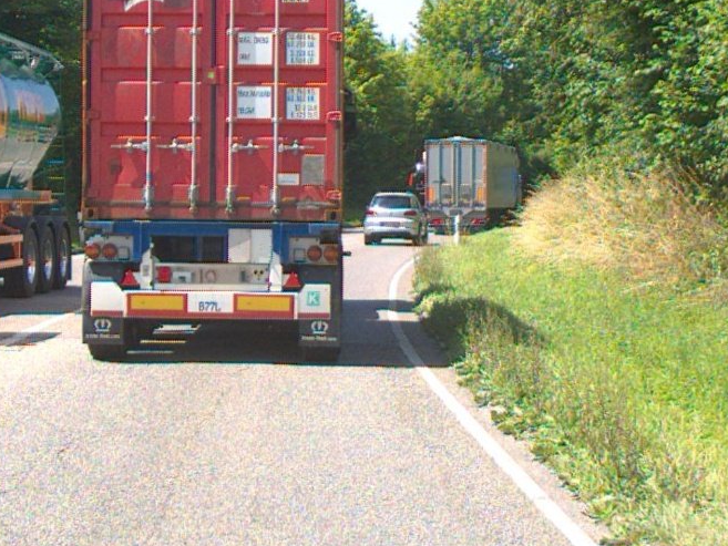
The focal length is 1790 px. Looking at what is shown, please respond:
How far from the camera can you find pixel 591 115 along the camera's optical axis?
1422 inches

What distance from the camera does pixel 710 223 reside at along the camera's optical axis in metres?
19.4

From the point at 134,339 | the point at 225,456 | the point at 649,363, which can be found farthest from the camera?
the point at 134,339

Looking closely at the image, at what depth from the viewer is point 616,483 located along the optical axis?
9421 millimetres

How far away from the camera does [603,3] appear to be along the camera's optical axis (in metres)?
24.5

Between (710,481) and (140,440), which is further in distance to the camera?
(140,440)

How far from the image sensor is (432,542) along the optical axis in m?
7.95

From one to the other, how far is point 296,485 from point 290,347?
340 inches

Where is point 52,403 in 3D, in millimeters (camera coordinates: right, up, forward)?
(-2258, -907, 12917)

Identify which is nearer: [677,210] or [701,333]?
[701,333]

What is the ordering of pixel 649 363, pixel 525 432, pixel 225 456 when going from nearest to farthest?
pixel 225 456, pixel 525 432, pixel 649 363

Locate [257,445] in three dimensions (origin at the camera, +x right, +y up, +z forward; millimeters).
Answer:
(-641, -987, 10785)

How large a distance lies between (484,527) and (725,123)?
13849mm

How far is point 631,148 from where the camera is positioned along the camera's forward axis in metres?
29.5

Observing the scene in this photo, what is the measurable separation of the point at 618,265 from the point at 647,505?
18041mm

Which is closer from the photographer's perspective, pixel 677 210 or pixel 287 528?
pixel 287 528

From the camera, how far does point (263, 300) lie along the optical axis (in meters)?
15.9

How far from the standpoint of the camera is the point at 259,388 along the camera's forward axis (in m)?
14.1

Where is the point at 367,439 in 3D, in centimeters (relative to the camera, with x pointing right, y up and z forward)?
(2, -99, 1126)

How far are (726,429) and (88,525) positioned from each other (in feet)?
15.6

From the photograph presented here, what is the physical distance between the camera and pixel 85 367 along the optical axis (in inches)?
623

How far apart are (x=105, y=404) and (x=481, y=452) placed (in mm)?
3420

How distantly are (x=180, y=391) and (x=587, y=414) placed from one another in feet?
13.3
